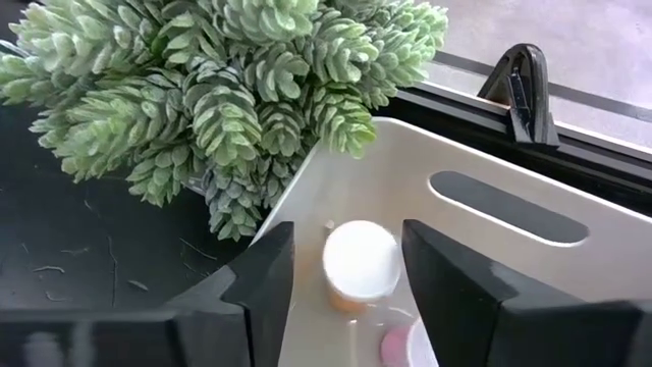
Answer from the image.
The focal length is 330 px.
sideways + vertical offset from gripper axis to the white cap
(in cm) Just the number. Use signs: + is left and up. [-0.1, -0.3]
